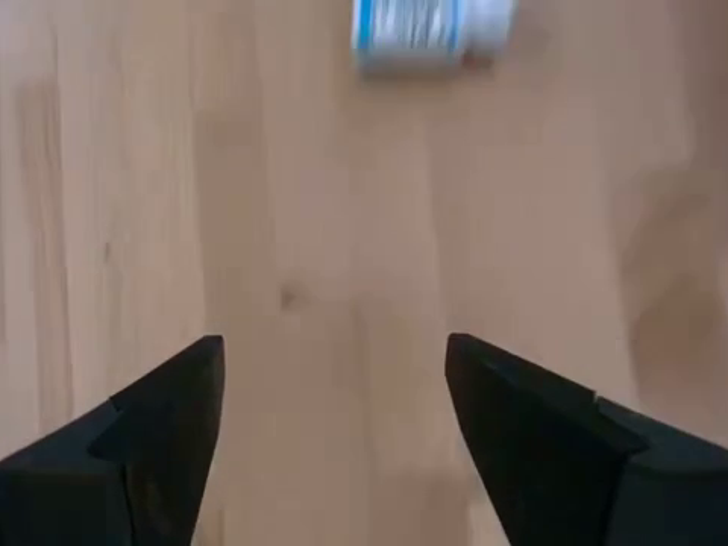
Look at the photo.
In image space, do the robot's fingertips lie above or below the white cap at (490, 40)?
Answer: below
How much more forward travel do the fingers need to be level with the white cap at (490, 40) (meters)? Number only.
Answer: 0.193
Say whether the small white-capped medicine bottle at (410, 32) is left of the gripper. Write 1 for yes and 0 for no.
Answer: 0
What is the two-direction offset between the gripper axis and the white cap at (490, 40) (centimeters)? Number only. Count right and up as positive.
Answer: [+9.2, +8.0]
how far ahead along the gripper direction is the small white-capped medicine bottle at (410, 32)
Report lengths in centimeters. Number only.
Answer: 19.2
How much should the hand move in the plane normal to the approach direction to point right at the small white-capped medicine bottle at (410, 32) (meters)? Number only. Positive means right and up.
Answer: [+0.049, +0.083]
